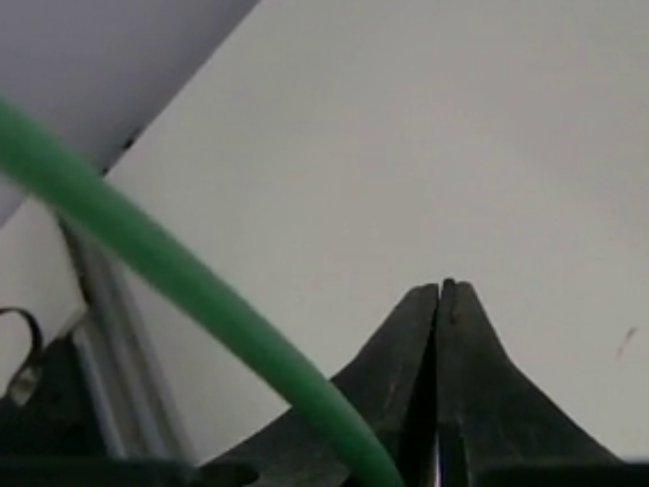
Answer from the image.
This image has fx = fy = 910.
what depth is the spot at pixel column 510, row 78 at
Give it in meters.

0.432 meters.

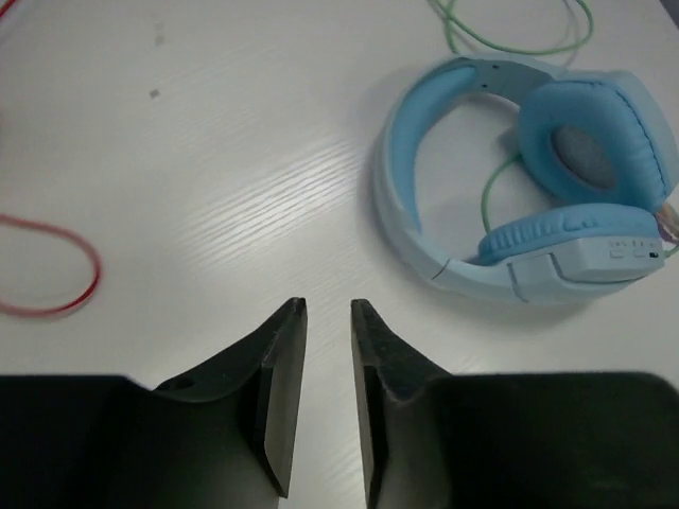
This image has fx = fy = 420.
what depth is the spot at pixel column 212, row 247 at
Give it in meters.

0.280 meters.

